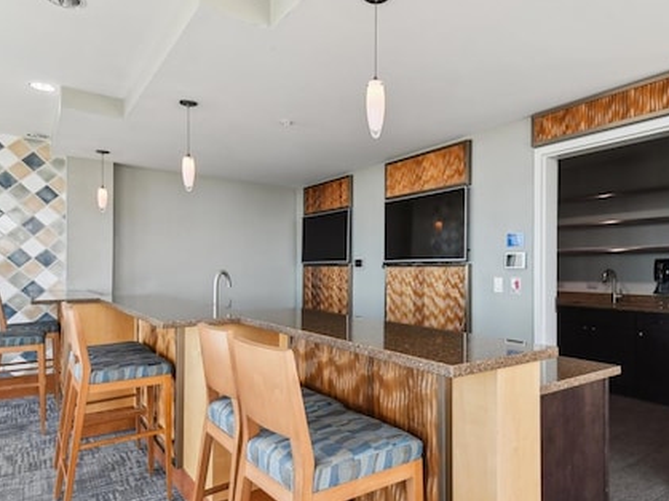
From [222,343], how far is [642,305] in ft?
13.7

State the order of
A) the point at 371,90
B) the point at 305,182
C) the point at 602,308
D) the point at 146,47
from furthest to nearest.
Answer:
the point at 305,182 → the point at 602,308 → the point at 146,47 → the point at 371,90

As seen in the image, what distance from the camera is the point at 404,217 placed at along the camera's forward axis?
15.1 ft

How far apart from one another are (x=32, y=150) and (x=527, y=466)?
5.20 m

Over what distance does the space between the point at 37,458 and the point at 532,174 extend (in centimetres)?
385

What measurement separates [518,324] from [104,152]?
4.08 m

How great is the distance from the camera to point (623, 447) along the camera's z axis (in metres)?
3.18

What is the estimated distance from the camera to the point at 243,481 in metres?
1.51

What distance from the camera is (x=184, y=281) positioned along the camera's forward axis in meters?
5.68

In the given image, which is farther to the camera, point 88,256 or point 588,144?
point 88,256

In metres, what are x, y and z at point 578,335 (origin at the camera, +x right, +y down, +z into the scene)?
(2.50, 0.87, 4.67)

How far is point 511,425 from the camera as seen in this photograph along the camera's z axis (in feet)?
4.26

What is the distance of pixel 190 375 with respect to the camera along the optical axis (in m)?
2.48

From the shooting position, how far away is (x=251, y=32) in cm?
223

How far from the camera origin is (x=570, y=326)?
187 inches

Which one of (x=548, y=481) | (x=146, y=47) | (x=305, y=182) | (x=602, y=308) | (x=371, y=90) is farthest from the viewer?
(x=305, y=182)

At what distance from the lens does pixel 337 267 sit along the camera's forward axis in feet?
18.5

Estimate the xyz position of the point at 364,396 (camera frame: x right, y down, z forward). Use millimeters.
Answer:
(122, 573, 1831)

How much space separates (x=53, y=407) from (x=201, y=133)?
8.97 ft

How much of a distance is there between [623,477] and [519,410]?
204 cm

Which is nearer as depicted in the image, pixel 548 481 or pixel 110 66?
pixel 548 481

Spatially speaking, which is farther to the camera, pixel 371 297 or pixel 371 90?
pixel 371 297

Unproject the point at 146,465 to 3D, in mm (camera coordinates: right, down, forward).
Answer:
(-1162, 1334, 2958)
